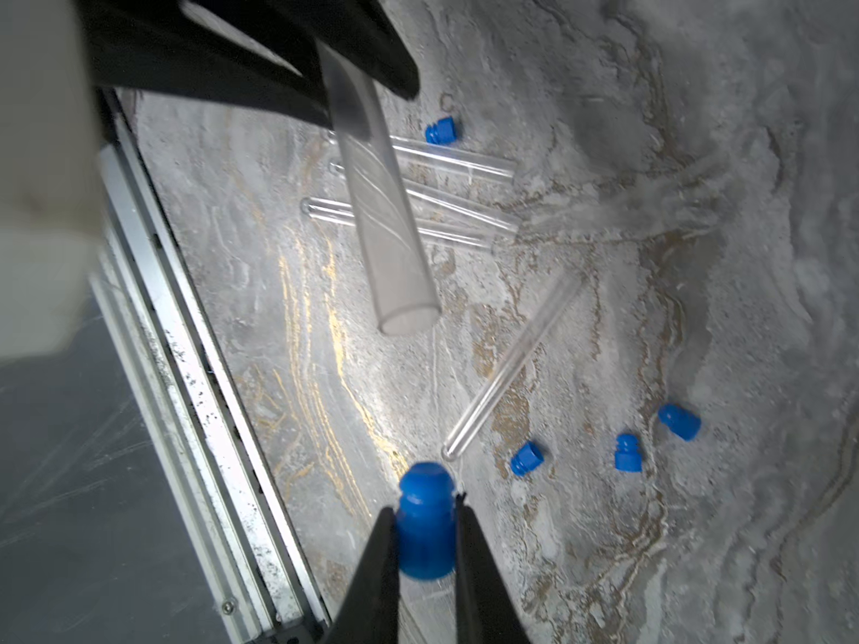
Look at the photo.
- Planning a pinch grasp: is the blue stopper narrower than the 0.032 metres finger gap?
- Yes.
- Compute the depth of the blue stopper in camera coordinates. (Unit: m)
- Roughly 0.084 metres.
